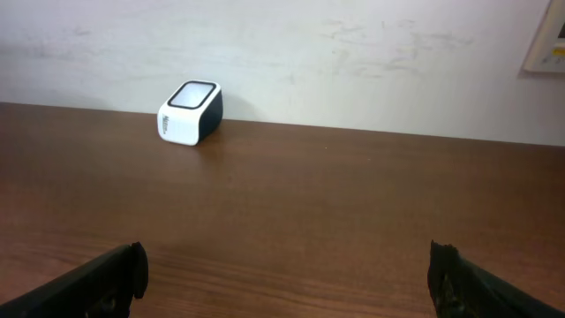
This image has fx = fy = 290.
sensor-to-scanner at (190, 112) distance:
51.8 cm
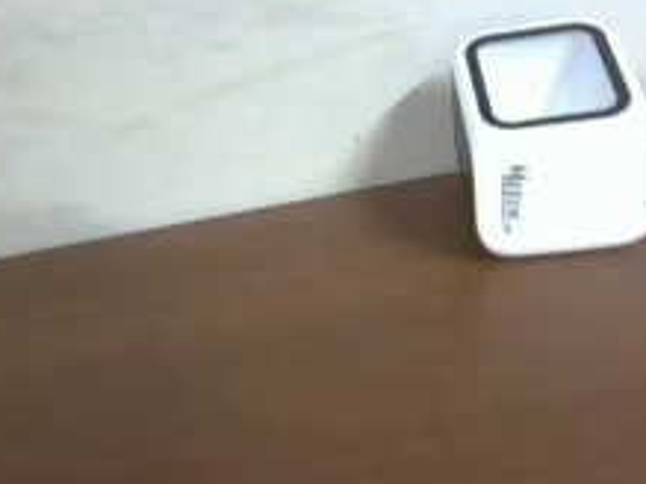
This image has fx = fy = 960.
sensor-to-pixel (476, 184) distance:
52.5 cm
